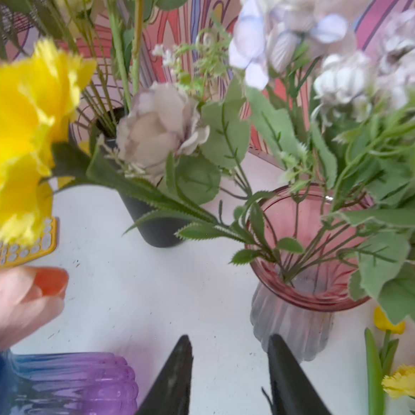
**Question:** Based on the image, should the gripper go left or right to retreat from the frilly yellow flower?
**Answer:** right

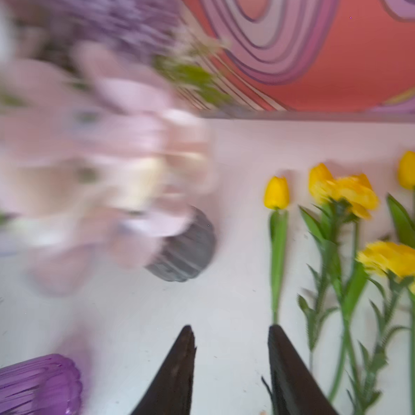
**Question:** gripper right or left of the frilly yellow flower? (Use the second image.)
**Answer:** left

